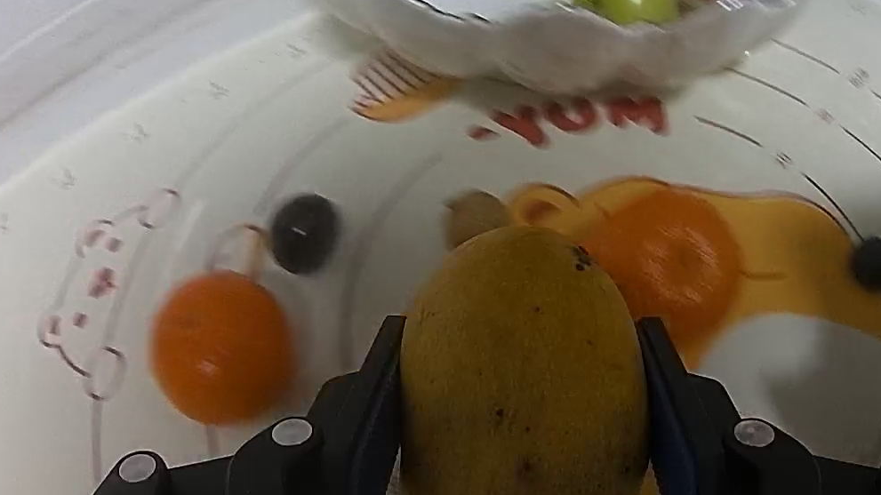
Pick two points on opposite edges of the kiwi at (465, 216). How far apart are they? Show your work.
True size ≈ 2.1 cm
Edges: (443, 227), (502, 201)
Apparent size = sqrt((502 - 443)^2 + (227 - 201)^2) = 64 px
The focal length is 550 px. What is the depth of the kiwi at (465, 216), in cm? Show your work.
Depth = focal length * true size / apparent size = 550 * 2.1 / 64 = 18.0 cm
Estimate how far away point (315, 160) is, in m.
0.22
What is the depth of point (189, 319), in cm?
12.8
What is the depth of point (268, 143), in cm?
22.8
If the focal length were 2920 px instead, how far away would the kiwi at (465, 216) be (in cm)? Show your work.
Depth = focal length * true size / apparent size = 2920 * 2.1 / 64 = 95.8 cm
